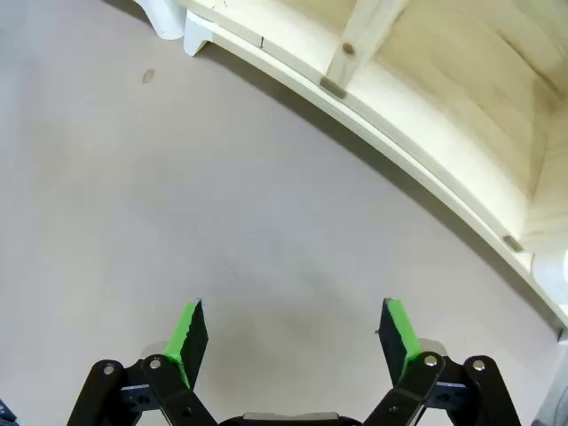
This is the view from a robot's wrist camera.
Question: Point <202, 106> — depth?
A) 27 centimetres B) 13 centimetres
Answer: A

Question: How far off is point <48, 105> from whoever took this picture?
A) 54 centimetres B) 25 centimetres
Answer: B

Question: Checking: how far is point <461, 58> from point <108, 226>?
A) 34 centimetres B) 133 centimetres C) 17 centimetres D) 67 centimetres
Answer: A

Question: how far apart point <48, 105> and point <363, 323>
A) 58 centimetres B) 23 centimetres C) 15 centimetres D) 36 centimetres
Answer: D

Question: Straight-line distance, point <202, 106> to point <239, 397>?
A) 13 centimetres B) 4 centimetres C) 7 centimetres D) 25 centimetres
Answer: D

